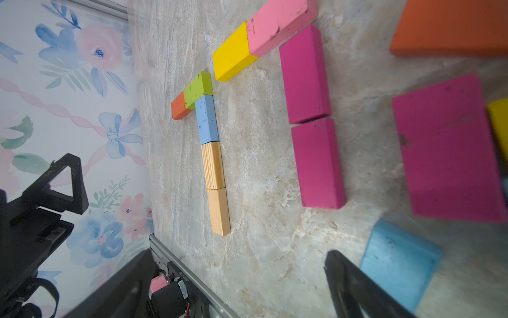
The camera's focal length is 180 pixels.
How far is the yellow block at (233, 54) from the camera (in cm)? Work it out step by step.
Actual size ≈ 3.6 cm
Edge pixels: (224, 41), (243, 68)
Apparent size = √((243 − 224)² + (68 − 41)²) = 33 px
Depth = focal length × actual size ÷ apparent size = 180 × 3.6 ÷ 33 = 19.6 cm
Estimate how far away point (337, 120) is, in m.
0.133
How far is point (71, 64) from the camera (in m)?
0.533
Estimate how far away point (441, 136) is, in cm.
8.5
